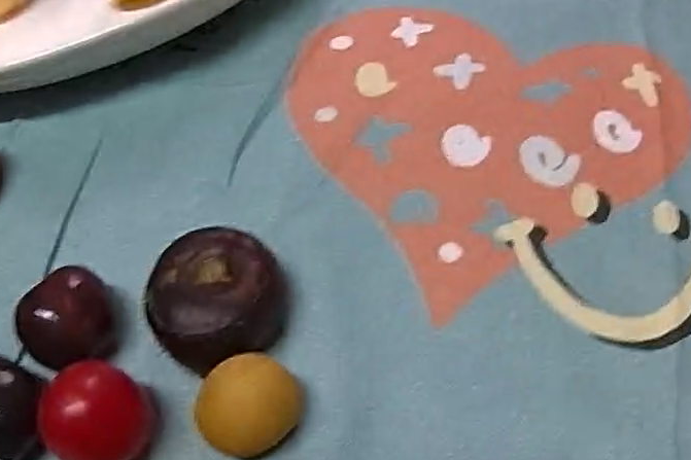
<question>Edge to edge, how wide is the pale yellow fruit located at [251, 400]? Reply in plain English.</question>
<answer>Best guess: 27 mm.</answer>
